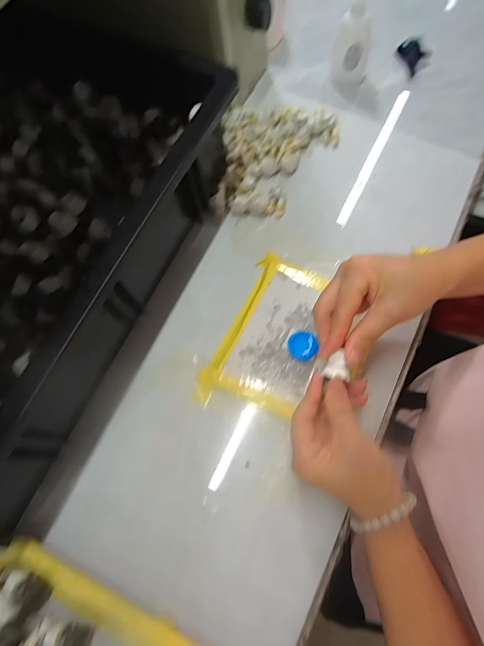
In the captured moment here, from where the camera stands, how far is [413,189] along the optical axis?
16.42 inches

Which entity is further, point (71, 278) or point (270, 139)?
point (270, 139)

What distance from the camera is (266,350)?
1.123ft

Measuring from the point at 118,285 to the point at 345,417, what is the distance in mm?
259

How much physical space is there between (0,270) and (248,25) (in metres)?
0.366

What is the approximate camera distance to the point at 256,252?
1.285ft

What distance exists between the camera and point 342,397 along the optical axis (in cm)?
25.6

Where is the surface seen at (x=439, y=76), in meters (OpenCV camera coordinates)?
(0.261, -0.315, 0.470)

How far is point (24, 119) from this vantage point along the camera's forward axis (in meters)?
0.433

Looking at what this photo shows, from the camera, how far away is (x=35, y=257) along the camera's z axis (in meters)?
0.370

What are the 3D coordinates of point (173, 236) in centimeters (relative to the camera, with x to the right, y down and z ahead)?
(-6.7, -8.5, 38.9)

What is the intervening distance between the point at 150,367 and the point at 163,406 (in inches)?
1.59

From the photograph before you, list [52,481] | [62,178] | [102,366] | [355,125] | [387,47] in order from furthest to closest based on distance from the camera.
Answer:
[387,47], [355,125], [62,178], [102,366], [52,481]

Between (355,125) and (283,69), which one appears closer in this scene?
(355,125)

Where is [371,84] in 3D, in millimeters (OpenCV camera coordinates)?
(171, -298, 471)

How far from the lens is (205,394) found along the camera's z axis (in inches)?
13.14

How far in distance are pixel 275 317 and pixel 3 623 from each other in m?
0.320

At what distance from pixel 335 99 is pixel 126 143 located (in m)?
0.264

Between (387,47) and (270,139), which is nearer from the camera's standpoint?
(270,139)

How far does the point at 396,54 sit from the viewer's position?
1.572 ft

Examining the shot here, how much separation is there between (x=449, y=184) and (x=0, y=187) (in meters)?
0.468

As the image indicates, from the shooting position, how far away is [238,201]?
399 mm

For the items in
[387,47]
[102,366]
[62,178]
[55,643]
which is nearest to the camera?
[55,643]
